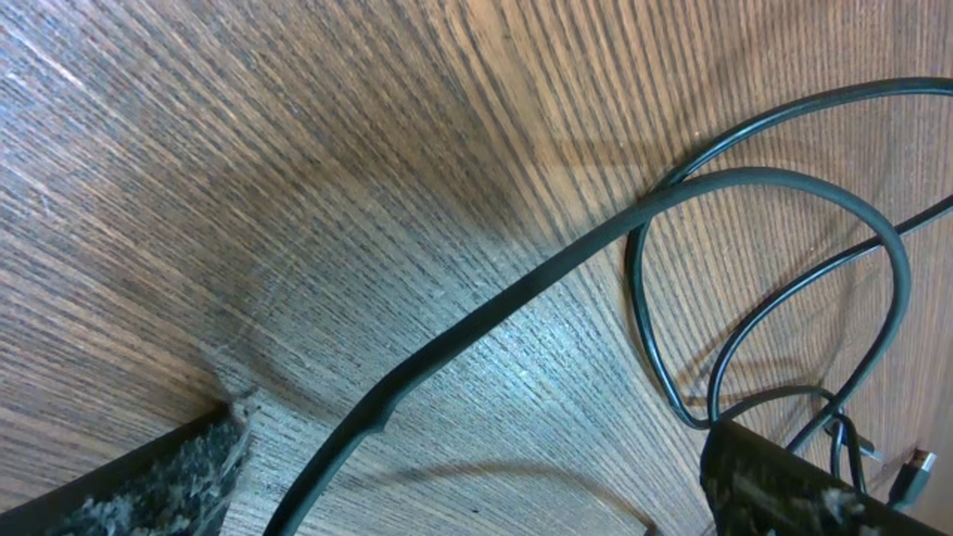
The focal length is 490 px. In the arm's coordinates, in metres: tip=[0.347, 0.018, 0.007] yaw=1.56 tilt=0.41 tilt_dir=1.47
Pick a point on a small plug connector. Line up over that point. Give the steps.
Small plug connector: at (909, 486)
Spot straight below the gripper: (436, 373)
Offset right in the image ~ 0.330 m
Offset up in the image ~ -0.204 m
Image right, in the arm's axes = (cos(yaw), sin(yaw)) = (cos(1.56), sin(1.56)) = (0.011, 1.000)
Image up, in the arm's axes = (-sin(yaw), cos(yaw)) = (-1.000, 0.011)
Move = offset right * image right + offset up * image up = 0.330 * (0.011, 1.000) + (-0.204) * (-1.000, 0.011) = (0.208, 0.328) m
New position = tip + move = (0.347, 0.018) + (0.208, 0.328) = (0.555, 0.346) m
Distance to move = sqrt(0.208**2 + 0.328**2) = 0.388 m
Lined up before moving (within 0.02 m)? 0.388 >= 0.02, so no
